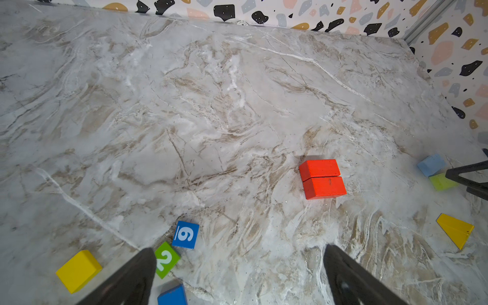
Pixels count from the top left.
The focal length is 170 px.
The distance between the camera and the blue cube located at 187,230 comes out to 23.8 cm.
The camera sees the plain blue block located at 177,291 at a depth of 21.2 cm.
The blue cube located at 187,230 is approximately 2.9 cm in width.
